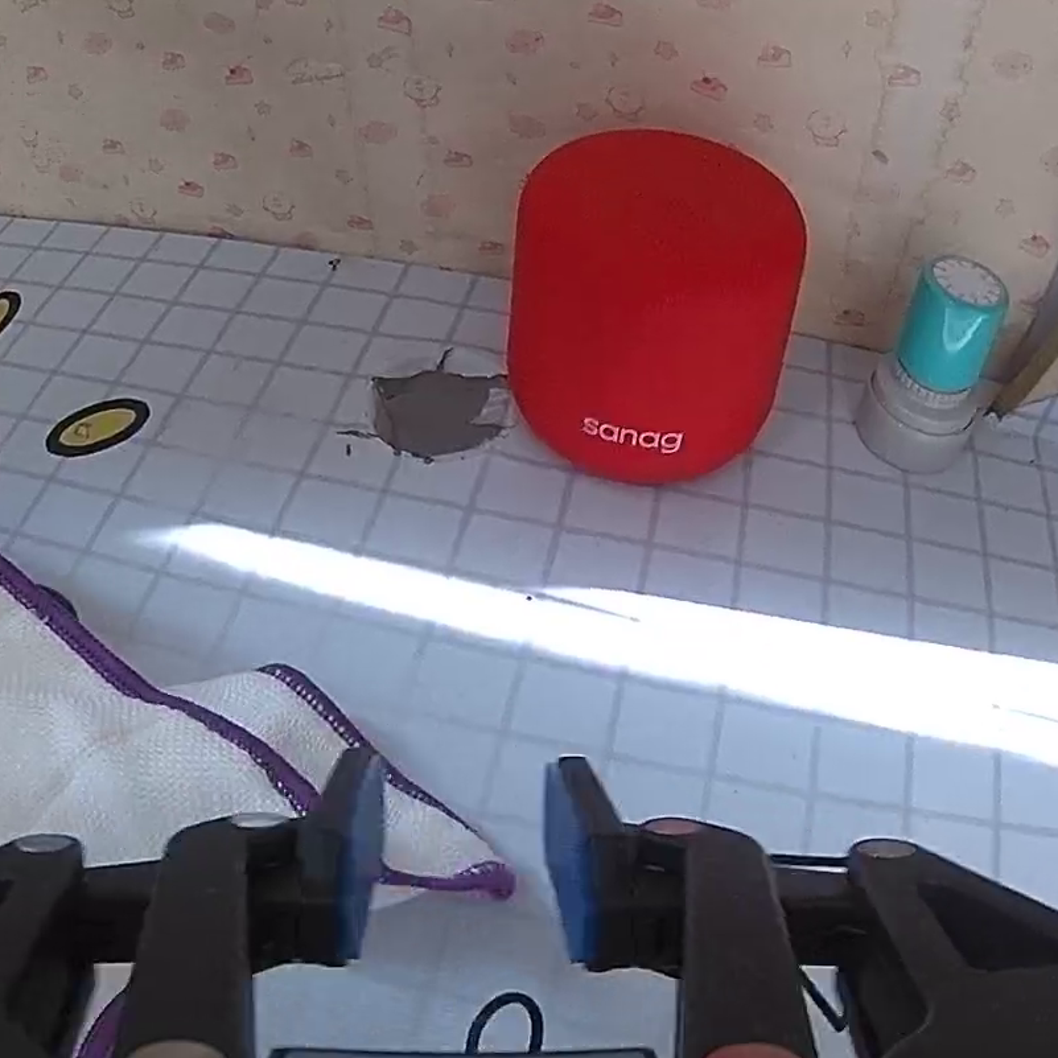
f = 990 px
> For the sentence 'the red speaker is ___ than the small teal-capped bottle at (955, 316)', which word would give a correct statement, bigger or smaller?
bigger
> In the camera's image, would moving the red speaker straight to the left head it toward the small teal-capped bottle at (955, 316)?
no
> Along a one-metre shelf, which could you line up more of, end to end: the red speaker or the small teal-capped bottle at (955, 316)?
the small teal-capped bottle
> Turn the picture a full 360 degrees. Is the red speaker now to the left or right of the small teal-capped bottle at (955, 316)?
left
